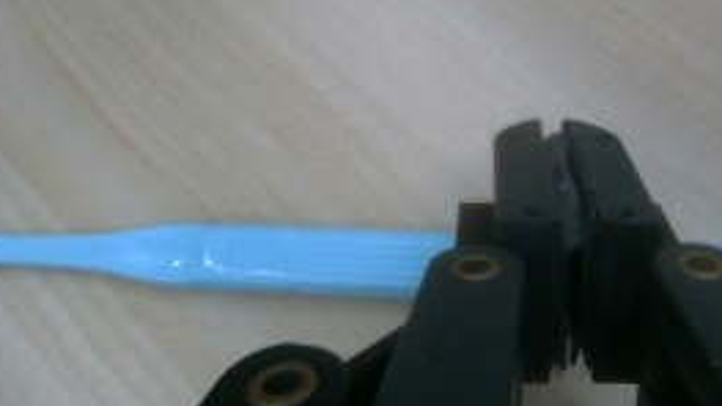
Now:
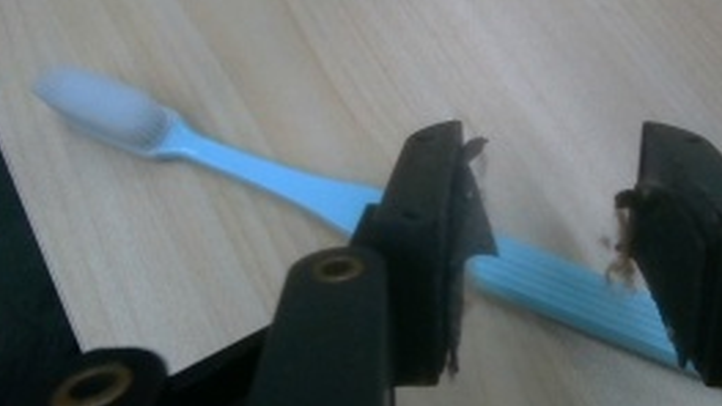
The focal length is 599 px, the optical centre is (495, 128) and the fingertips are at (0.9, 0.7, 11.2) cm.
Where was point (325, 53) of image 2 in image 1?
[106, 102]
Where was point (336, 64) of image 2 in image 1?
[120, 110]
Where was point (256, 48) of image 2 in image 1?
[29, 118]
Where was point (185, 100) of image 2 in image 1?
out of view
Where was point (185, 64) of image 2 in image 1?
out of view
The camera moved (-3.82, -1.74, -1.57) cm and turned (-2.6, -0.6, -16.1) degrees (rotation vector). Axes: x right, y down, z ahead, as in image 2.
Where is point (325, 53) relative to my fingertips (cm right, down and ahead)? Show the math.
Same point in image 1: (106, 102)
Lens distortion: small
Corrected for the turn = (106, 102) rotated by (2.6, 0.6, 16.1) degrees = (138, -31)
Shift in x = 138 - 325 = -187 px
Pixels from centre = 138 - 495 = -357 px
Depth = (focal length * move right - pixels from centre * move ahead) / shift = (599 * (-3.82) - (-357) * (-1.57)) / (-187) = (-2288.18 - 560.49) / (-187) = -2848.67 / (-187) = 15.2 cm
Right of the camera = (x - centre x) * depth / focal length = (325 - 495) * 15.2 / 599 = -4.3 cm
Down from the camera = (y - centre y) * depth / focal length = (53 - 128) * 15.2 / 599 = -1.9 cm
From the fingertips = (right, down, depth) - fingertips = (-4.3, -1.9, 15.2) - (0.9, 0.7, 11.2) = (-5.2, -2.6, 4.0) cm
Would closing now pinch that exact spot? no
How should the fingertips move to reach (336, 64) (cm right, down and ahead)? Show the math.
Same point in image 1: (120, 110)
Lens distortion: small
Corrected for the turn = (120, 110) rotated by (2.6, 0.6, 16.1) degrees = (150, -19)
Shift in x = 150 - 336 = -186 px
Pixels from centre = 150 - 495 = -345 px
Depth = (focal length * move right - pixels from centre * move ahead) / shift = (599 * (-3.82) - (-345) * (-1.57)) / (-186) = (-2288.18 - 541.65) / (-186) = -2829.83 / (-186) = 15.2 cm
Right of the camera = (x - centre x) * depth / focal length = (336 - 495) * 15.2 / 599 = -4.0 cm
Down from the camera = (y - centre y) * depth / focal length = (64 - 128) * 15.2 / 599 = -1.6 cm
From the fingertips = (right, down, depth) - fingertips = (-4.0, -1.6, 15.2) - (0.9, 0.7, 11.2) = (-4.9, -2.3, 4.0) cm
Would closing now pinch that exact spot? no
